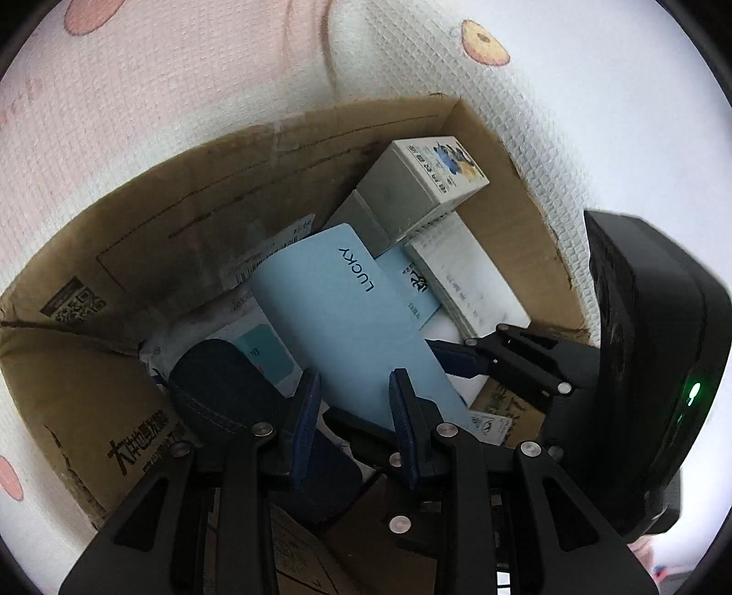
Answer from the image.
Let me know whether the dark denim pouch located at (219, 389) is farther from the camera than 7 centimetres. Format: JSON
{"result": true}
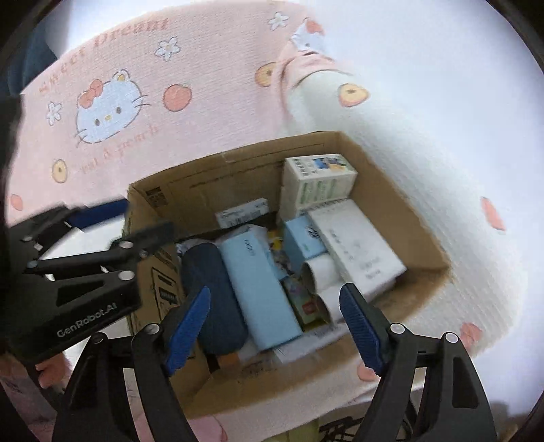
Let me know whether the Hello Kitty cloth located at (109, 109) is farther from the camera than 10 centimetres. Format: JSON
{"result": true}
